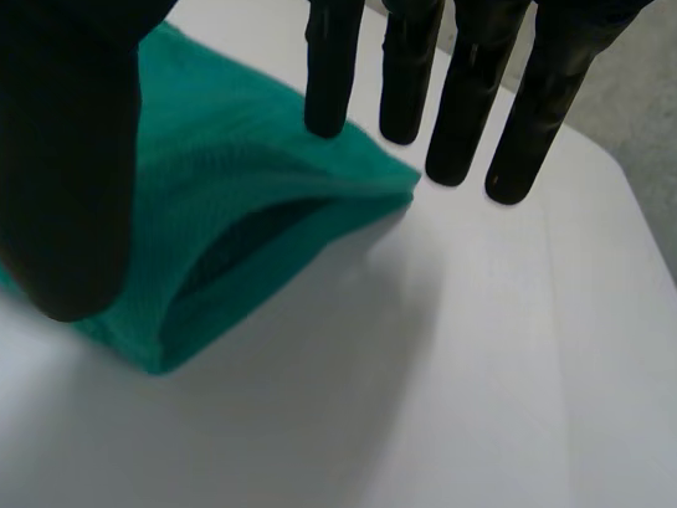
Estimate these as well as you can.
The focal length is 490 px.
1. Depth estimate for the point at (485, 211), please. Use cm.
About 31.9 centimeters
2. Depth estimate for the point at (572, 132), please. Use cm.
About 61.0 centimeters
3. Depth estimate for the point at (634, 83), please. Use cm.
About 58.4 centimeters
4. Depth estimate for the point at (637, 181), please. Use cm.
About 64.1 centimeters
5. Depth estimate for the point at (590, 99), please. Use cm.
About 60.5 centimeters
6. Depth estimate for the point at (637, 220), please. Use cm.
About 46.3 centimeters
